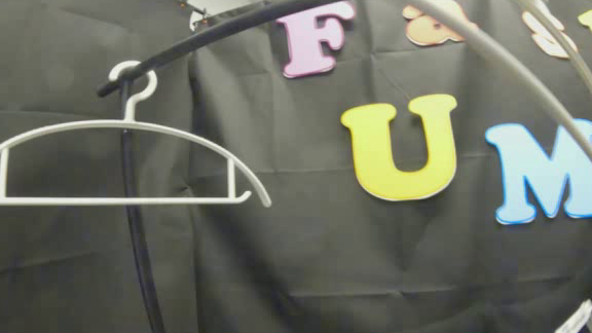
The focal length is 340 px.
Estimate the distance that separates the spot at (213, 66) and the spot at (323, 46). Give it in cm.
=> roughly 41.1 cm
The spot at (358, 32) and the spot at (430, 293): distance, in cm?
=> roughly 90.8 cm
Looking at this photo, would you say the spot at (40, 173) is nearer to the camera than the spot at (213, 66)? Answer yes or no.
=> yes
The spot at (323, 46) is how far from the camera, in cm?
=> roughly 103.8 cm
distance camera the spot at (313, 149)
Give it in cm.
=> roughly 93.6 cm
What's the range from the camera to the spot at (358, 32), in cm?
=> roughly 99.7 cm
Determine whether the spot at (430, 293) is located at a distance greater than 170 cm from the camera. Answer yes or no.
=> no
